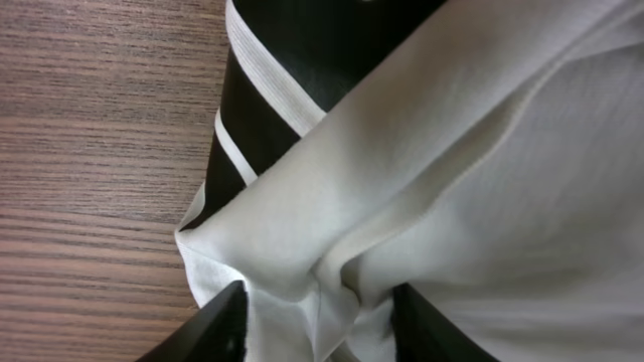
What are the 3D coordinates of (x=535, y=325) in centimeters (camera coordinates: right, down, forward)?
(7.8, 5.3, 11.9)

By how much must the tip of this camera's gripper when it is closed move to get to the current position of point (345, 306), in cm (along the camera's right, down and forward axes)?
(0.9, 0.8, 1.3)

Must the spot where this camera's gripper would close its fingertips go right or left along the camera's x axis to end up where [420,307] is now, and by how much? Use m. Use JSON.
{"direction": "right", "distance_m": 0.024}

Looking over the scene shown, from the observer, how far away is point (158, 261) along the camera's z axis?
0.133 meters

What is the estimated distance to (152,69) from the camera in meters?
0.099

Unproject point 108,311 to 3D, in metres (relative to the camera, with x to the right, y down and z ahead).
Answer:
(-0.096, 0.058, 0.144)

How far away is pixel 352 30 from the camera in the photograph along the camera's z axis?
94 millimetres

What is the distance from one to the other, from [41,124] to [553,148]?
0.161m

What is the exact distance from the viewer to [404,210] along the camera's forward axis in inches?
3.78

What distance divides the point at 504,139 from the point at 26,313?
0.201 meters

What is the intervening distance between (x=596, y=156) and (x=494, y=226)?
1.42 inches

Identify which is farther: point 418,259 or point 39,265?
point 39,265

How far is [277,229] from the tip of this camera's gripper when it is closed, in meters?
0.023

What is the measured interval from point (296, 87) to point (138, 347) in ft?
0.481

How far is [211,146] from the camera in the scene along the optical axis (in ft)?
0.364

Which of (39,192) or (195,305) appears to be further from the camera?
(195,305)

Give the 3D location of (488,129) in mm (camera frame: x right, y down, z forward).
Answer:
(46, -14, 89)

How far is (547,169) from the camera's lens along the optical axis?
0.099 m

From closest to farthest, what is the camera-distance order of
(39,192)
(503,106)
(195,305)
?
(503,106) → (39,192) → (195,305)

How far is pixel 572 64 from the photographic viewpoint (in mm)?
88

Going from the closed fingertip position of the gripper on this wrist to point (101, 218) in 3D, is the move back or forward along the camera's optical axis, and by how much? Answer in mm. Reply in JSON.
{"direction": "forward", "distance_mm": 27}

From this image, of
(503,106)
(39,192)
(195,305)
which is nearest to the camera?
(503,106)

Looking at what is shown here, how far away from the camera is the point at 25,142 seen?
10.7cm

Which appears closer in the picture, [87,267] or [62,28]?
[62,28]

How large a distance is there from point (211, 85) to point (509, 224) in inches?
4.13

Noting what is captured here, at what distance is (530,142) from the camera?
0.096 m

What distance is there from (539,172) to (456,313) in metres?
0.055
